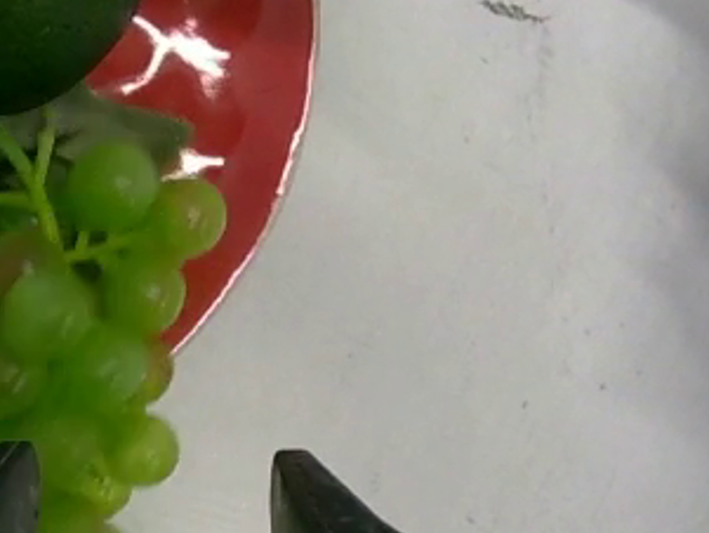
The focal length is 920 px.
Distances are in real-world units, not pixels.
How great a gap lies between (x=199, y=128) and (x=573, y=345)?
181 mm

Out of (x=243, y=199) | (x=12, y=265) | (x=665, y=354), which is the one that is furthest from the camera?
(x=665, y=354)

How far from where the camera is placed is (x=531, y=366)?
0.35 meters

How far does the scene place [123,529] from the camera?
0.27 meters

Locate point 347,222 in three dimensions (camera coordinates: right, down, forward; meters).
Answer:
(-0.003, -0.014, 0.302)

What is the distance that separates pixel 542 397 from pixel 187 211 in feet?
0.67

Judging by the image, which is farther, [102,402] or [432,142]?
[432,142]

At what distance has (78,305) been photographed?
0.18 meters

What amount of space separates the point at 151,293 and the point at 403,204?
0.14 meters

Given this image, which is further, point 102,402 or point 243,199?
point 243,199

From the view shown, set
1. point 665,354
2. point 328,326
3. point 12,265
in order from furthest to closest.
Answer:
point 665,354 > point 328,326 > point 12,265

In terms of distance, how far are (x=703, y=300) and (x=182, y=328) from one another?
0.24m

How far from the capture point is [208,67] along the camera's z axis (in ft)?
0.83

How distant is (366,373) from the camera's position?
313 mm

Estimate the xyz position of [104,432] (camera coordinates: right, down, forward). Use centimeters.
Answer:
(-5.3, 3.5, 18.9)

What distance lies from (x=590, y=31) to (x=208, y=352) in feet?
0.59

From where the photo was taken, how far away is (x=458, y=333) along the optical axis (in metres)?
0.33

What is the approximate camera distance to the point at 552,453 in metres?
0.37

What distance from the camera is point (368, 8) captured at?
298 millimetres

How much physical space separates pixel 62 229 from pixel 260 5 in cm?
9.4

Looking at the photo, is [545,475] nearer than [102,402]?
No

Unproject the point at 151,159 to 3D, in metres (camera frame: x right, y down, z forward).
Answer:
(-0.048, -0.026, 0.218)

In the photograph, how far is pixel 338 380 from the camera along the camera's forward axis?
1.009ft
